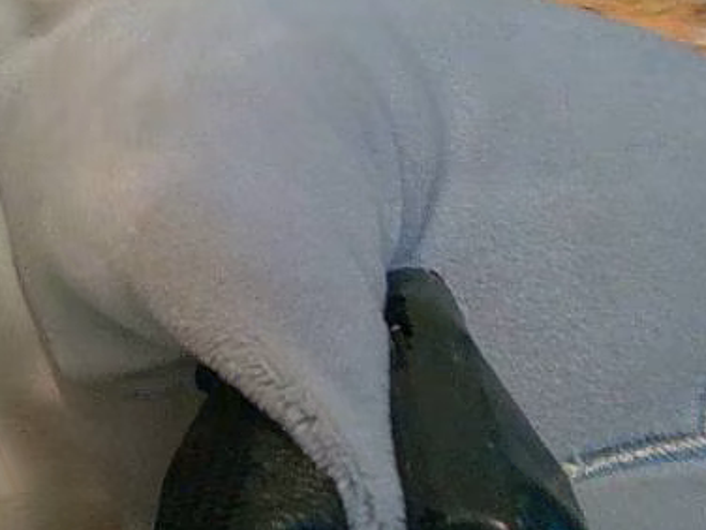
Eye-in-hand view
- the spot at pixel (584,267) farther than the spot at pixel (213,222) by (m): 0.041
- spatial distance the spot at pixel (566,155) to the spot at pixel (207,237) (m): 0.071
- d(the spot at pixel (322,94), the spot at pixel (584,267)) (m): 0.045
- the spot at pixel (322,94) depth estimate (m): 0.100
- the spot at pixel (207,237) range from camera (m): 0.070
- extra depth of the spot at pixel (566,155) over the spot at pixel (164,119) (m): 0.034
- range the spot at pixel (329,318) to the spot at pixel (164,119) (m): 0.037
